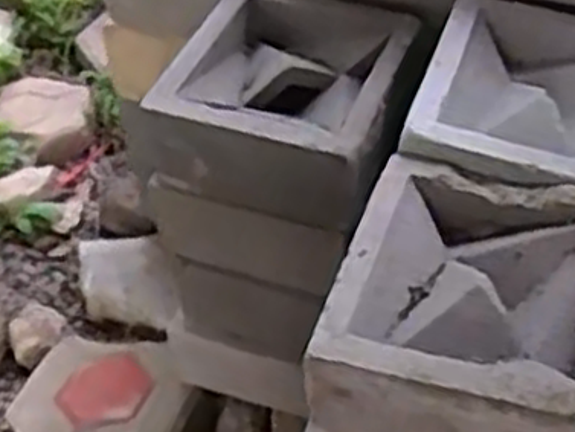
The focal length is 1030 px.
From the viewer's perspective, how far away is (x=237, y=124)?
882 mm

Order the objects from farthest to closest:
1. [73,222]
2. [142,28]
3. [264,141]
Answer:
[73,222] → [142,28] → [264,141]

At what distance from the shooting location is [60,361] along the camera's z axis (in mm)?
1247

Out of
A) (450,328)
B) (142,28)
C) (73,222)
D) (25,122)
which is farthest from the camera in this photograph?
(25,122)

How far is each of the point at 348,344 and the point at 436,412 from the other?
0.07 m

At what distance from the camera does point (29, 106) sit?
1623mm

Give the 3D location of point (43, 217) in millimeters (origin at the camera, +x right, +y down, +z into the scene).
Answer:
(-323, 0, 1425)

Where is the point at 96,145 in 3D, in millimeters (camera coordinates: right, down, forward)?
(-279, -105, 1556)

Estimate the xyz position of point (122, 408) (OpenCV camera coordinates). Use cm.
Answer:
(-17.9, 21.0, 119.0)

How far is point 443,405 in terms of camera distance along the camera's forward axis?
653 millimetres

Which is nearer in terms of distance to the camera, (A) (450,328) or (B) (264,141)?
(A) (450,328)

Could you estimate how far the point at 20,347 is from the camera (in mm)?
1265

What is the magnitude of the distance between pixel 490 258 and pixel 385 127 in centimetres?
16.7

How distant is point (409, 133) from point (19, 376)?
681mm

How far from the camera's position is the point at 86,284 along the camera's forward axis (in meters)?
1.32

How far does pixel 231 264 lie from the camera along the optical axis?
1030 mm

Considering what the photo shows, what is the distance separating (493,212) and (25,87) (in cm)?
105.8

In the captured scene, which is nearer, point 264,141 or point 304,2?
point 264,141

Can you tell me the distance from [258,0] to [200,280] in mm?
287

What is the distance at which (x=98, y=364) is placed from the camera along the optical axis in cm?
123.2

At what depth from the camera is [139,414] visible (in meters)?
1.18

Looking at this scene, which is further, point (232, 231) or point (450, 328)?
point (232, 231)

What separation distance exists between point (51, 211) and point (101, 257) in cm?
12.9
